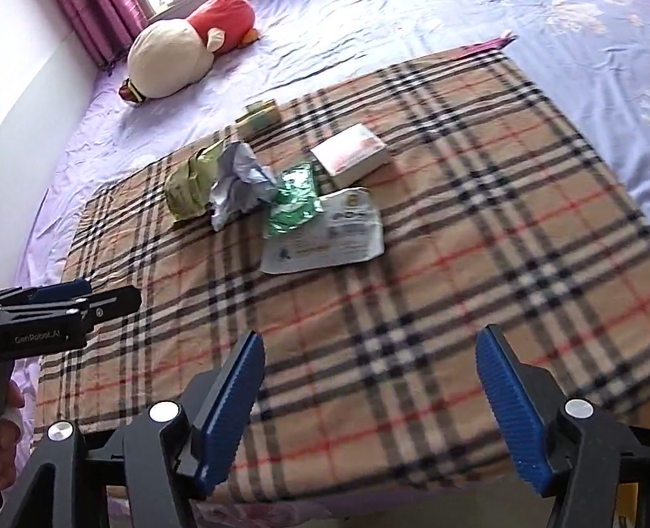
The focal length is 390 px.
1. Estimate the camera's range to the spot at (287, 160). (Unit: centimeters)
35.1 centimeters, roughly.
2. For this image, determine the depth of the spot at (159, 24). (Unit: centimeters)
101.9 centimeters.
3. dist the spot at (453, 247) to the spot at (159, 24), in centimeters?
Roughly 127.1 centimeters in a straight line.
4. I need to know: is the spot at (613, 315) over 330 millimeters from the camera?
no
